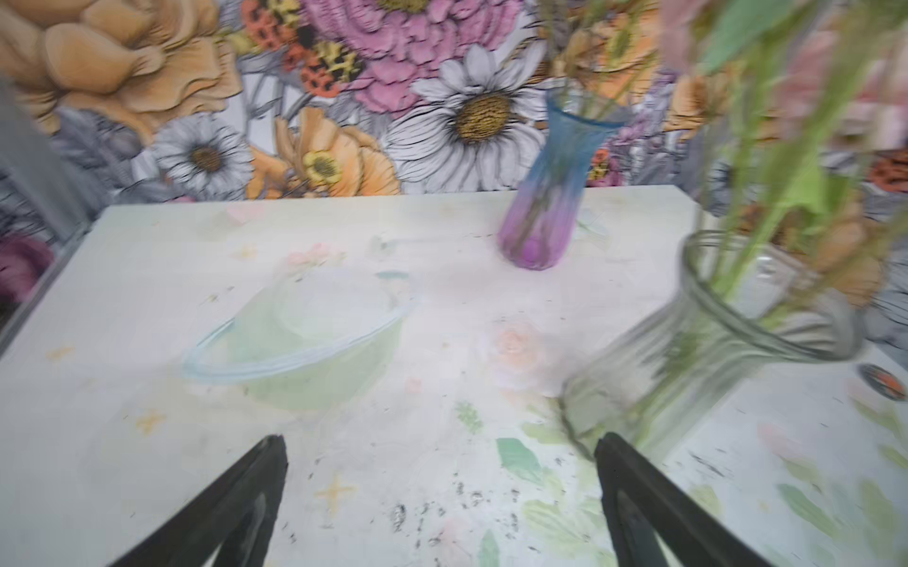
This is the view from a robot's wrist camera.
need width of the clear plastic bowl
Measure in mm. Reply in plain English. Just about 207 mm.
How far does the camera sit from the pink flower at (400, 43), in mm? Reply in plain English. The pink flower at (400, 43) sits about 458 mm away.
